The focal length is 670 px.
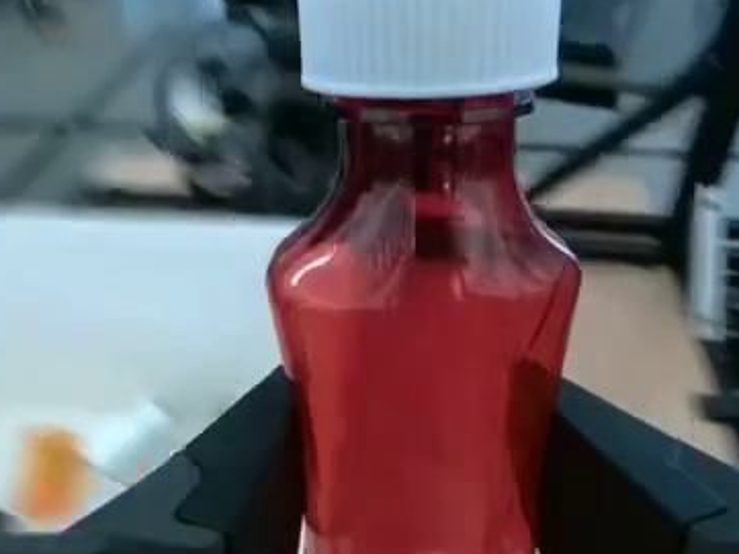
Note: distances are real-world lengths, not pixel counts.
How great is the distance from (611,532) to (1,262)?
51.1 cm

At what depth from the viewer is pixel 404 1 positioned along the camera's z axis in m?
0.069

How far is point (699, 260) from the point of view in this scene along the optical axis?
70.3cm

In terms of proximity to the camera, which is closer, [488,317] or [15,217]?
[488,317]

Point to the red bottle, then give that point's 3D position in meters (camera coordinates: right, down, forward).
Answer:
[426, 303], at (0.007, 0.003, 0.079)

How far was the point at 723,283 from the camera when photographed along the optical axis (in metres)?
0.700

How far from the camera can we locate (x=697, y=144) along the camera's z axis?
0.667 m

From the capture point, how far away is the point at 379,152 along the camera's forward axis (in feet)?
0.257

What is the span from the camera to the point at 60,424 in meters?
0.575

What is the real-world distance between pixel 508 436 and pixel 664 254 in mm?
771

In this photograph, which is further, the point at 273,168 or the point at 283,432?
the point at 273,168

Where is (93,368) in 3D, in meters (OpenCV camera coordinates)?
(-0.234, 0.078, 0.550)

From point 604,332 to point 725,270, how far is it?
177 millimetres

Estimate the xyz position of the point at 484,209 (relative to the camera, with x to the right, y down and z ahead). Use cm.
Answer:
(1.3, -0.8, 7.9)

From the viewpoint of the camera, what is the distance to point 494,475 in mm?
87

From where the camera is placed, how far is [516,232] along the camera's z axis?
0.267 ft

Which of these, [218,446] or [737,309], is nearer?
[218,446]

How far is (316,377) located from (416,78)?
0.039 meters
